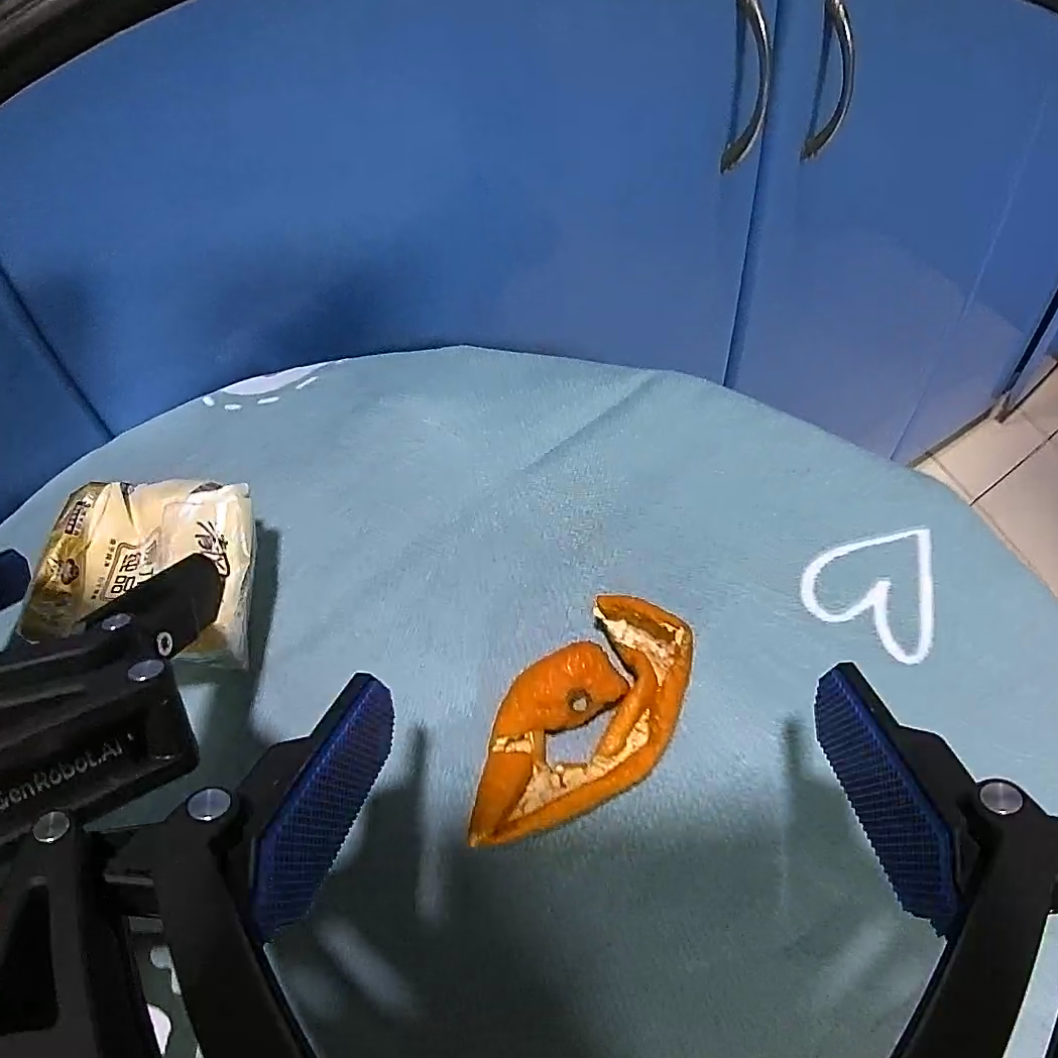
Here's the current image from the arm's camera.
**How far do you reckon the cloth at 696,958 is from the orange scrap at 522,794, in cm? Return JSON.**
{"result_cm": 5.5}

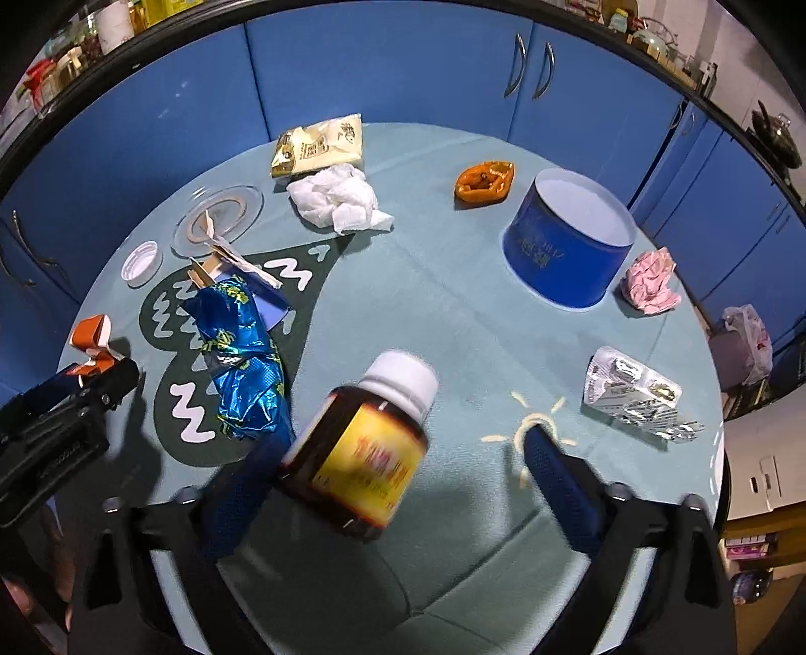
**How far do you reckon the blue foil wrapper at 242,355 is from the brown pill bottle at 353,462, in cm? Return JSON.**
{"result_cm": 6.9}

